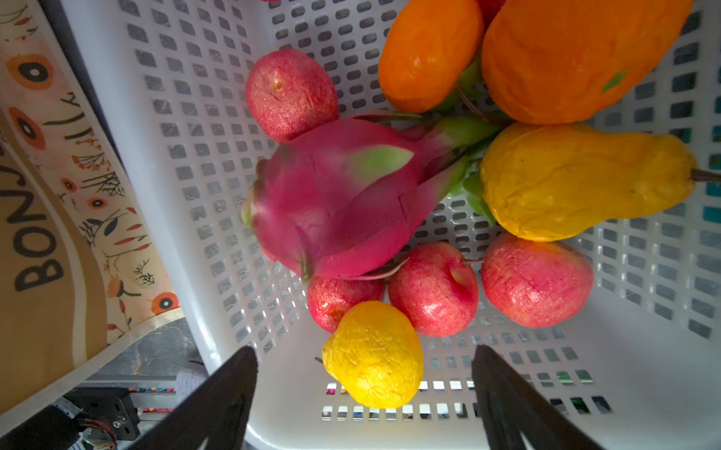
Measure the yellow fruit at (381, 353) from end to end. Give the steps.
Physical span ≈ 5.0 cm
Edges: (345, 388), (411, 324)
Apparent span = sqrt((411 - 345)^2 + (388 - 324)^2) = 92 px
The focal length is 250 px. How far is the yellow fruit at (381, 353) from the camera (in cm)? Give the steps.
Depth = focal length * physical span / apparent span = 250 * 5.0 / 92 = 13.6 cm
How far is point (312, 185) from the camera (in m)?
0.121
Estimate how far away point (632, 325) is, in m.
0.146
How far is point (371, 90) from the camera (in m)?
0.189
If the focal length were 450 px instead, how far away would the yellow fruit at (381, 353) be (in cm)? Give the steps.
Depth = focal length * physical span / apparent span = 450 * 5.0 / 92 = 24.5 cm
